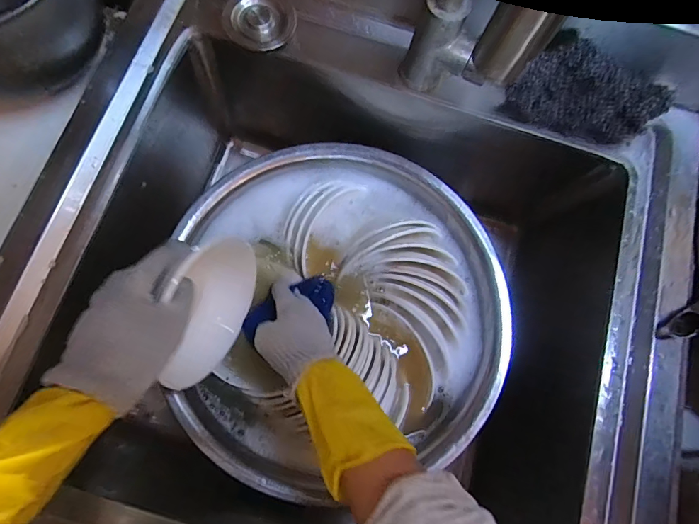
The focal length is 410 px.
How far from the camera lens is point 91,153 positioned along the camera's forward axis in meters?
0.43

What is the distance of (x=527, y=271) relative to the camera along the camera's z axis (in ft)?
2.16

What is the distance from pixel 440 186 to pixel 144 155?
0.39 m

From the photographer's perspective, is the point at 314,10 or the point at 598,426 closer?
the point at 598,426

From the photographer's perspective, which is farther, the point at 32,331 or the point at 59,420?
the point at 32,331

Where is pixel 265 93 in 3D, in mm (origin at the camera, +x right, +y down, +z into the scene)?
(-136, -271, 646)

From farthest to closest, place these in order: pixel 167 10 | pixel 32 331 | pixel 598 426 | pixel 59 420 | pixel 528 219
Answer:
pixel 528 219 > pixel 167 10 > pixel 598 426 > pixel 32 331 > pixel 59 420

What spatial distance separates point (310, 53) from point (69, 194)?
326mm

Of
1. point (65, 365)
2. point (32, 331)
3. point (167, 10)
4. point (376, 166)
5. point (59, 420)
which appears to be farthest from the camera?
point (376, 166)

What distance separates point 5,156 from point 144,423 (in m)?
0.40

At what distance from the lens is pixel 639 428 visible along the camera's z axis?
425mm

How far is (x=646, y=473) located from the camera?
41.2 centimetres

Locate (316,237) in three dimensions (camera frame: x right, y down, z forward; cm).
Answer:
(-4.9, -3.5, 58.2)

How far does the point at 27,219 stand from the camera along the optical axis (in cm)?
40.5

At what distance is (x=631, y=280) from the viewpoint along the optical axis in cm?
46.8

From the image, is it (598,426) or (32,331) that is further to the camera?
(598,426)

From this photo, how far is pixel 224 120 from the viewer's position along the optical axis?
64.7 centimetres

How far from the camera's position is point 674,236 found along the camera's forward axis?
0.48m

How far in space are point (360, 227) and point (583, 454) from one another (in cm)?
37.1

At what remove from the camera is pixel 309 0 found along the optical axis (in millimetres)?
491

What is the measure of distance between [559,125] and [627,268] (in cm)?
18.1

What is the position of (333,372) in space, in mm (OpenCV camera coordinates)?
(-15, 105, 388)

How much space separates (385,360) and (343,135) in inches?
16.05
